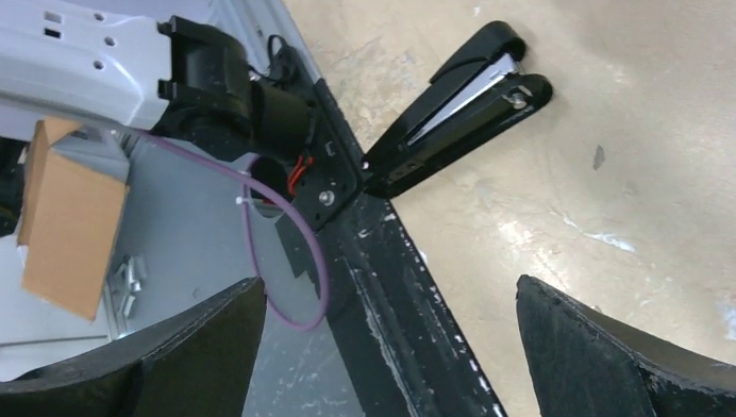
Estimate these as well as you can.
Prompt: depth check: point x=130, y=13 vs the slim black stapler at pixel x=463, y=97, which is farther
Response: Point x=130, y=13.

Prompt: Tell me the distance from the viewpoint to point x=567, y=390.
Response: 4.0 in.

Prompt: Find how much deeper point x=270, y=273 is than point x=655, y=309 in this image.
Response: 9.1 in.

